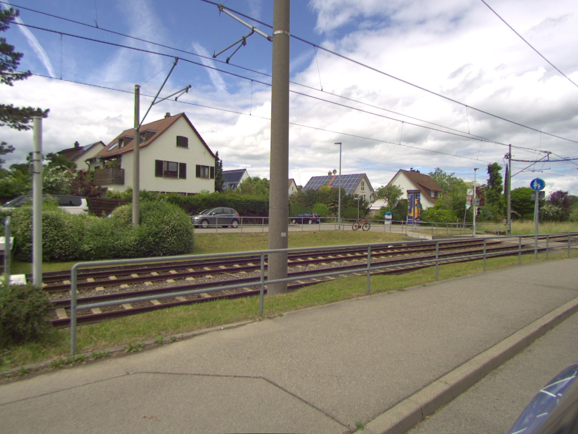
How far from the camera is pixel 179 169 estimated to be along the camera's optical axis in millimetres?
33151

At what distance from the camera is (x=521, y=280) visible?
26.5 feet

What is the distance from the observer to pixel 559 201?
227ft

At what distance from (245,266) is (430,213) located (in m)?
37.2

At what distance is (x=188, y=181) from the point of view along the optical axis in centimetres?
3404

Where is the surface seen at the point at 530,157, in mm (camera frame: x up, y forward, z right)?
(5318, 35078, 22377)

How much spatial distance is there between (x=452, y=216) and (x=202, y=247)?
35378mm

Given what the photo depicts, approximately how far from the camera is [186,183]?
1330 inches

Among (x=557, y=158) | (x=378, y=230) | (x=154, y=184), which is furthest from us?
(x=557, y=158)

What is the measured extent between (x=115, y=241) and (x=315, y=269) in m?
8.05

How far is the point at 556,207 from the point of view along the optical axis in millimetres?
64705

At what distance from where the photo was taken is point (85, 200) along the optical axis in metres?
19.9

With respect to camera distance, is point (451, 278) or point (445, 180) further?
point (445, 180)

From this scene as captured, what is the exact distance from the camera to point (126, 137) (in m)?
34.6

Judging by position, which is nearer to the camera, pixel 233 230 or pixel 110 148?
pixel 233 230

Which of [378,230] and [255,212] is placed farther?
[255,212]

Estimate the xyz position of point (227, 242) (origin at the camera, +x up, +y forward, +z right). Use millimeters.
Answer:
(-1339, 19223, -3333)

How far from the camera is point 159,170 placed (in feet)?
103

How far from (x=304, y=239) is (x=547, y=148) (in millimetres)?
24405

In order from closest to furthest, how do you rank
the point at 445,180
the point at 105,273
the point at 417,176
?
the point at 105,273 → the point at 417,176 → the point at 445,180

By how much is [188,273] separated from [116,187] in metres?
20.9

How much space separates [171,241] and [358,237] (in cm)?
1325

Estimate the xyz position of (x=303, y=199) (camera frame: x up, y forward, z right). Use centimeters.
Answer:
(219, 4762, 193)
